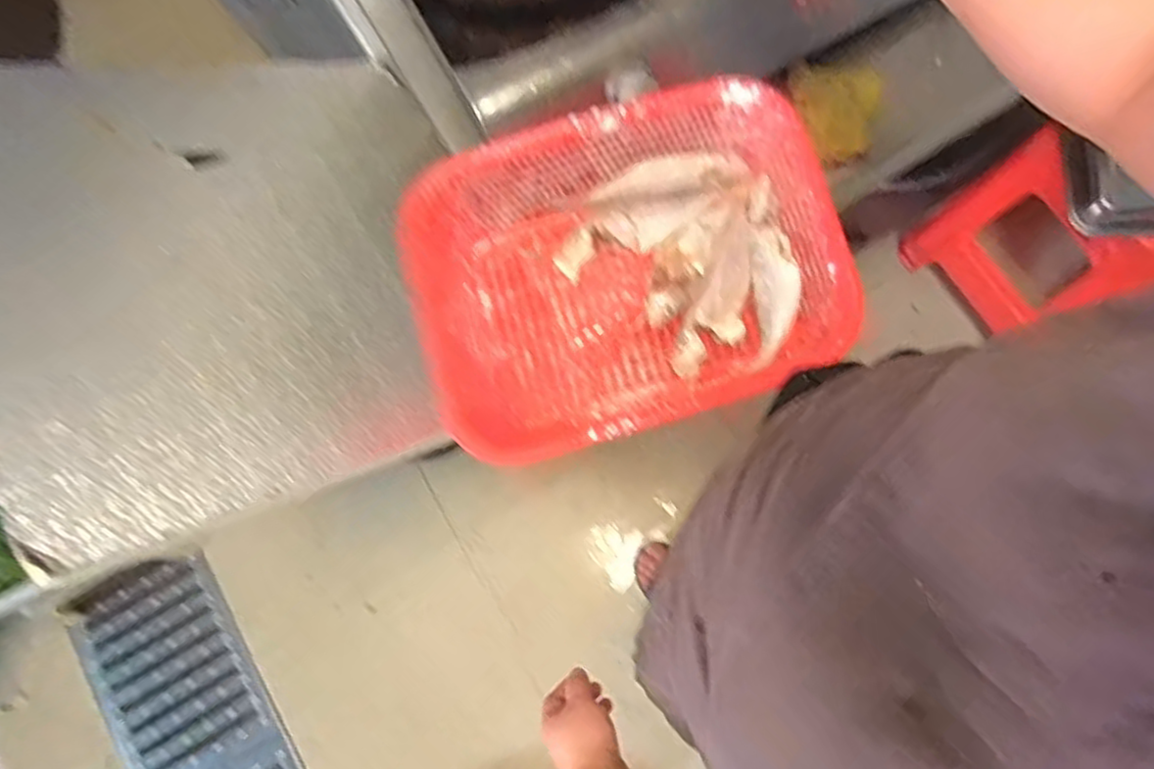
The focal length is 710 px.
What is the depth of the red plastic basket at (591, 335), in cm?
70.2
